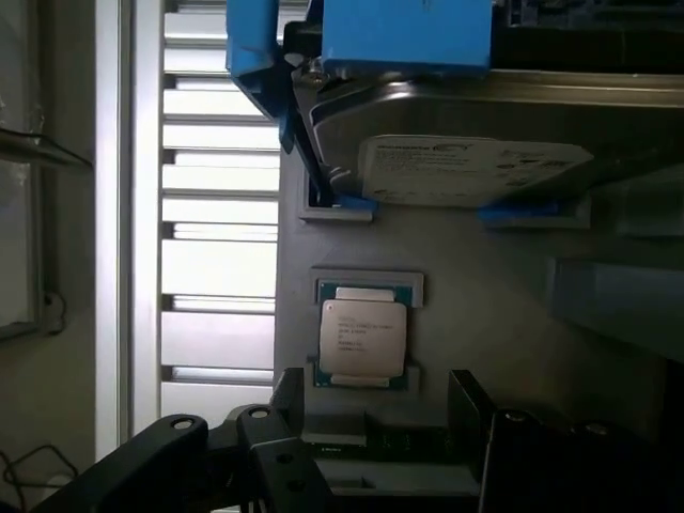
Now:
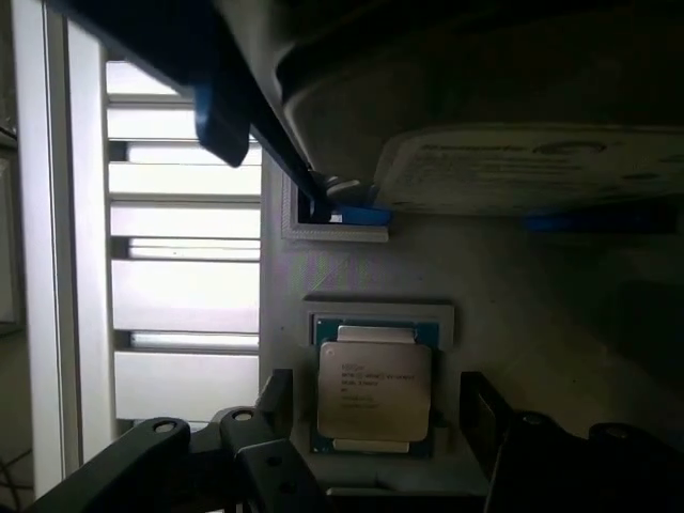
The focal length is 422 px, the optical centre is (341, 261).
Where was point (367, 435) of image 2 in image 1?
[357, 371]
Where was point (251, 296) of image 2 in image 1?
[269, 268]
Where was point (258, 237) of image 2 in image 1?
[275, 223]
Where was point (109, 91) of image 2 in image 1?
[165, 111]
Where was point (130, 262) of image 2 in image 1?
[176, 241]
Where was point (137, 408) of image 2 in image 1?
[177, 358]
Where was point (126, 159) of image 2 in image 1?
[174, 163]
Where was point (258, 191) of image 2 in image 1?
[276, 188]
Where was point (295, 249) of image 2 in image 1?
[304, 231]
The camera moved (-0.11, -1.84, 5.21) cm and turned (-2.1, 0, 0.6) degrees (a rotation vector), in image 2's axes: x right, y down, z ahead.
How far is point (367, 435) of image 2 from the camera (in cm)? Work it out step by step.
Match in image 1: (357, 371)
Lens distortion: small
Without the rotation = (357, 371) rotated by (2.1, 0, -0.6) degrees = (358, 354)
Parallax in y = 354 - 435 = -81 px
Pixels from centre = 354 - 261 = 93 px
Depth = (focal length * move down - pixels from centre * move ahead) / parallax = (422 * (-1.84) - 93 * 5.21) / (-81) = (-776.48 - 484.53) / (-81) = -1261.01 / (-81) = 15.6 cm
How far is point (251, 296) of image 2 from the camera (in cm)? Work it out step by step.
Match in image 1: (269, 268)
Lens distortion: small
Without the rotation = (269, 268) rotated by (2.1, 0, -0.6) degrees = (269, 253)
Parallax in y = 253 - 296 = -43 px
Pixels from centre = 253 - 261 = -8 px
Depth = (focal length * move down - pixels from centre * move ahead) / parallax = (422 * (-1.84) - (-8) * 5.21) / (-43) = (-776.48 - (-41.68)) / (-43) = -734.8 / (-43) = 17.1 cm
